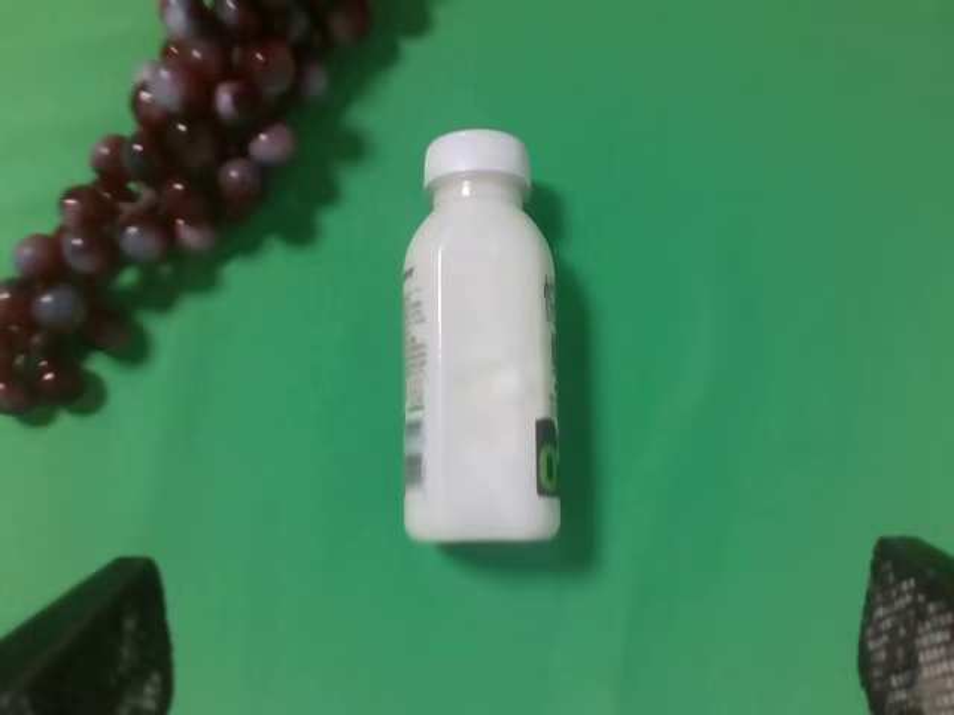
[request] Along the gripper's pointing direction, would the bottle at 482,455 lie beyond a 9 inches advance? Yes or no?
[reply] No.
